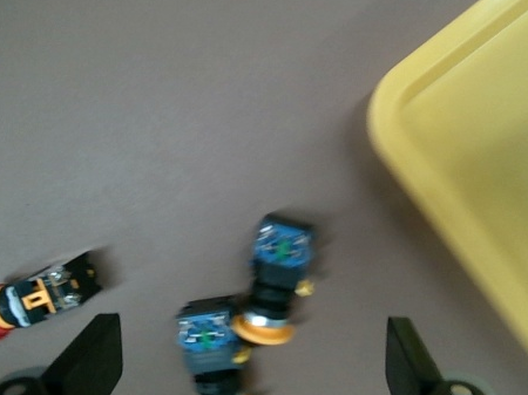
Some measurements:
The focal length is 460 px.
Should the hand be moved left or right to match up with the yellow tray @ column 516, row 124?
right
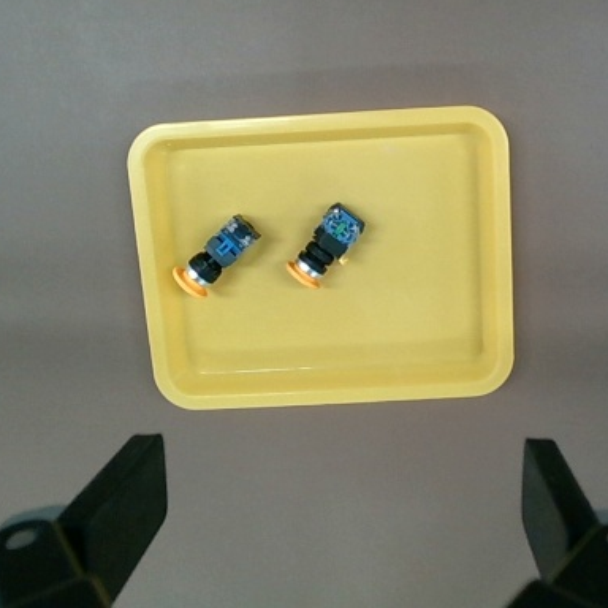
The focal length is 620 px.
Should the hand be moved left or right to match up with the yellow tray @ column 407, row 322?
right
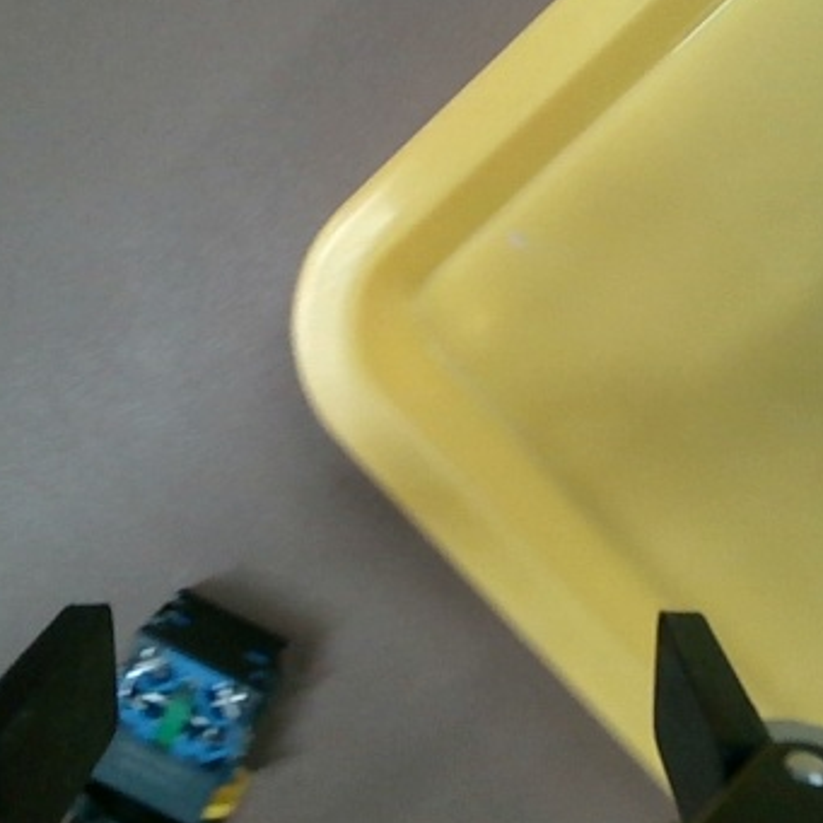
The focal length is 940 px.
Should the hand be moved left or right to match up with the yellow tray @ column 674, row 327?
right
